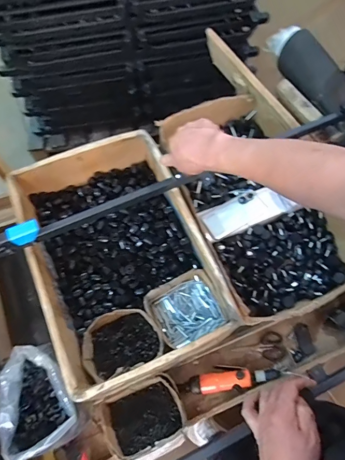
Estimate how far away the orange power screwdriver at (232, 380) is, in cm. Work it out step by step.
Edges: (184, 387), (281, 373)
Physical span across the line of sight ≈ 23.0 cm
Span in the image = √((281 - 184)² + (387 - 373)²) = 98 px
Focal length ≈ 340 px
Depth = focal length · physical span / span in the image = 340 · 23.0 / 98 = 79.8 cm
